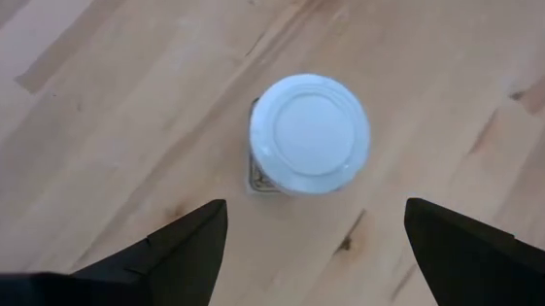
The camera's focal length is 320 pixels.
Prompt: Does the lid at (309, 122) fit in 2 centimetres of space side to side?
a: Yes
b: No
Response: b

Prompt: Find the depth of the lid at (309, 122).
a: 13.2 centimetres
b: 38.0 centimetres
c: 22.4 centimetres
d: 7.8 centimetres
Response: a

